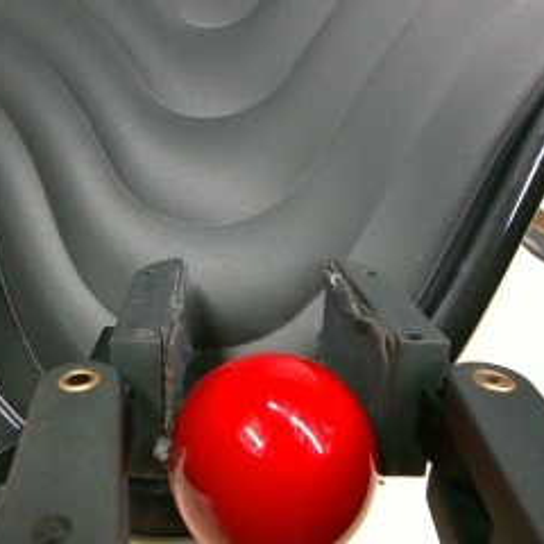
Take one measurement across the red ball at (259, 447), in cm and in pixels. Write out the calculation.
Real span ≈ 3.2 cm
Endpoints: (173, 447), (375, 447)
Span in the image = 375 − 173 = 202 px
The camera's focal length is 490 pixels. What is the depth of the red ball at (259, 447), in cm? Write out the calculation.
Distance from the camera = focal length × real span ÷ span in the image = 490 × 3.2 ÷ 202 = 7.8 cm
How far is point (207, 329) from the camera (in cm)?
14.3
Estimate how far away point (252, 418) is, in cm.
7.6
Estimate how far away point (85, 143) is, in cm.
17.2
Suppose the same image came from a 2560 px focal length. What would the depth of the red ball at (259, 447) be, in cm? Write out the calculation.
Distance from the camera = focal length × real span ÷ span in the image = 2560 × 3.2 ÷ 202 = 40.6 cm
